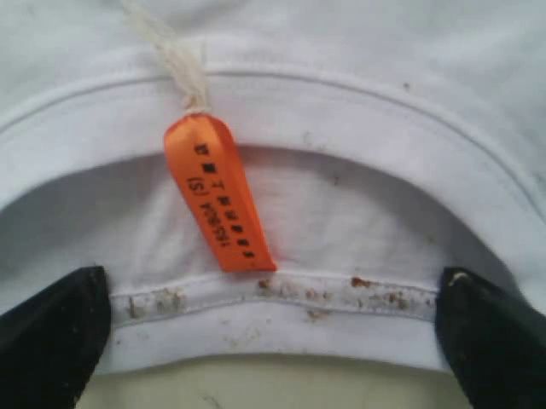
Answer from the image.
[request] I want to know the distance between the gripper fingertips and the white T-shirt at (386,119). Use inches.
[reply] 2.3in
[request] how far to the orange tag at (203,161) from the fingertips
Use inches.
[reply] 1.9in
